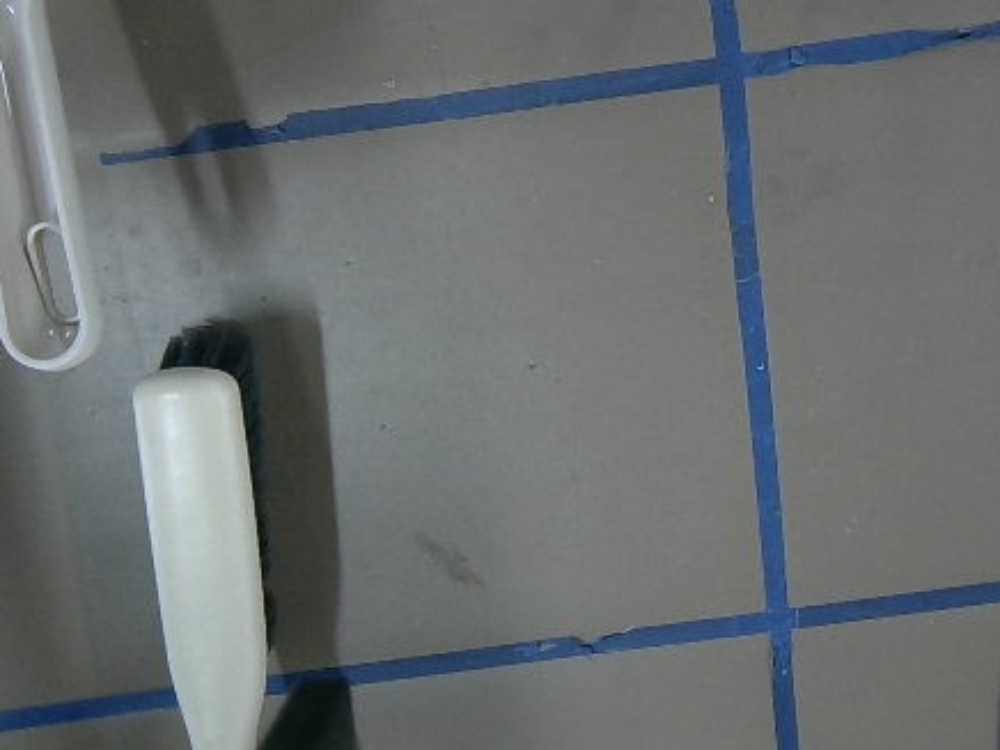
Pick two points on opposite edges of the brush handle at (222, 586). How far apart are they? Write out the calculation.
True size ≈ 3.8 cm
Edge pixels: (158, 595), (260, 582)
Size in the image = √((260 - 158)² + (595 - 582)²) = 103 px
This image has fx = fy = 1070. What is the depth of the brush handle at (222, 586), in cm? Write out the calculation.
Depth = focal length · true size / size in the image = 1070 · 3.8 / 103 = 39.5 cm
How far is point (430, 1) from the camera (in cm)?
41.1
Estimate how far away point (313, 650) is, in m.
0.470
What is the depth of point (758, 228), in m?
0.433
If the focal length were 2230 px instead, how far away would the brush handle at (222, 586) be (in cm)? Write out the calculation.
Depth = focal length · true size / size in the image = 2230 · 3.8 / 103 = 82.3 cm
